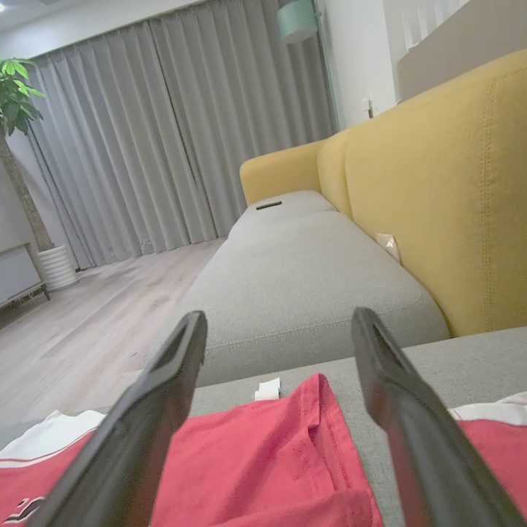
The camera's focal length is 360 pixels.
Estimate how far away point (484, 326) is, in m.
0.563
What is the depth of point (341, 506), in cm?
20.8
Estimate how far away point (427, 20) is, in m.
1.480
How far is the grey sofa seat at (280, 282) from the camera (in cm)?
83.1
